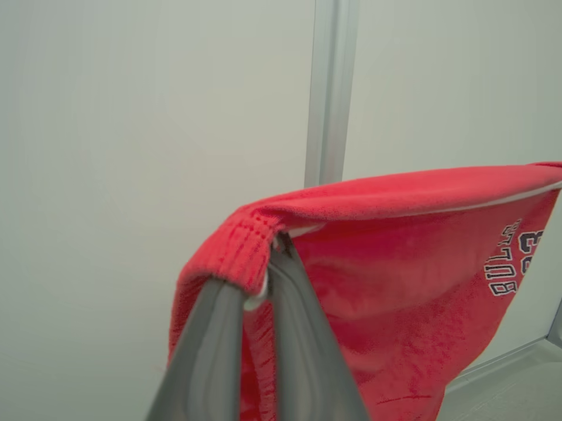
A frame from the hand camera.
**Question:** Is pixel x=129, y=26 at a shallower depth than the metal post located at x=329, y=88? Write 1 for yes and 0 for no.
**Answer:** 1

